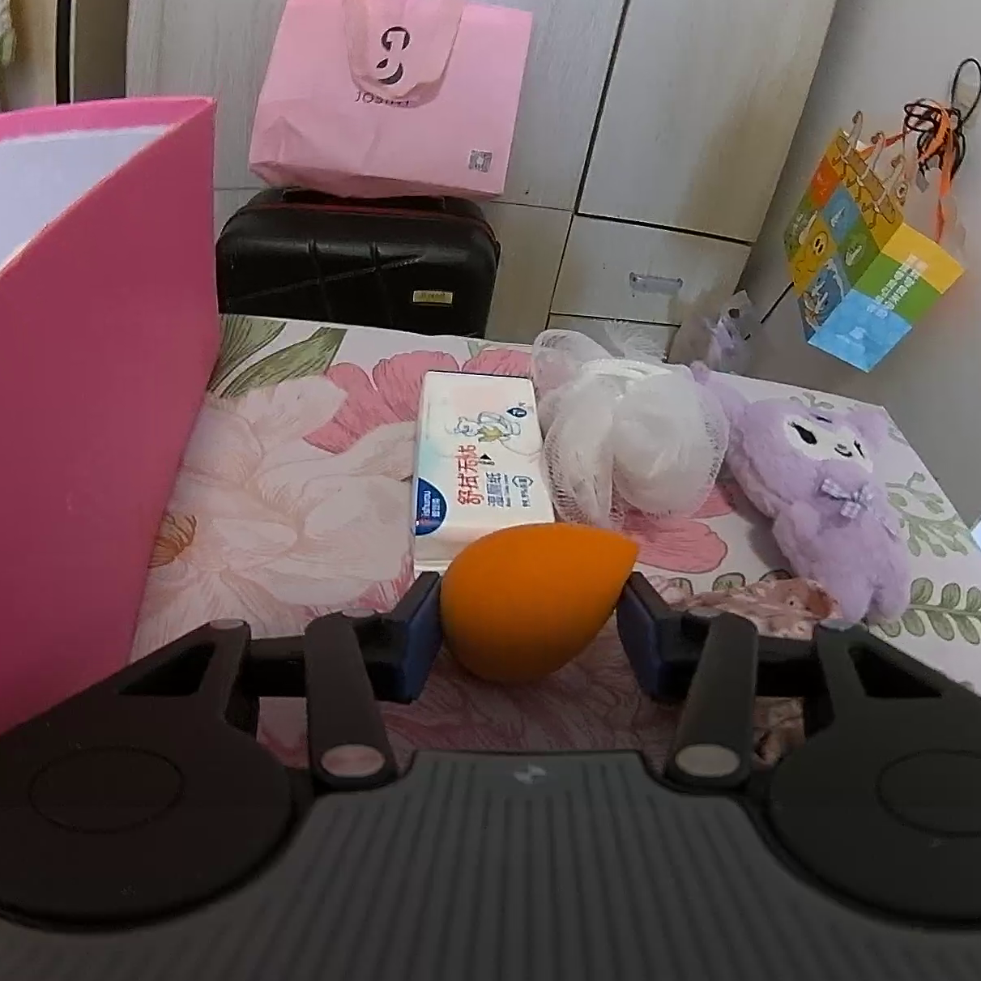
Would the purple plush lead if the purple plush and the orange soft ball got reeled in toward the camera together?
A: yes B: no
Answer:
B
If something struck the purple plush on its left as seen in the photo, would the purple plush move toward the edge or the middle of the frame?
A: the edge B: the middle
Answer:
A
In 'from the camera, the orange soft ball is on the ___ of the purple plush', which option is correct, right or left?
A: right B: left
Answer:
B
Suppose both were swapped for identical balls at the same spots. Which ball would appear larger, the purple plush or the orange soft ball?
A: the purple plush B: the orange soft ball
Answer:
B
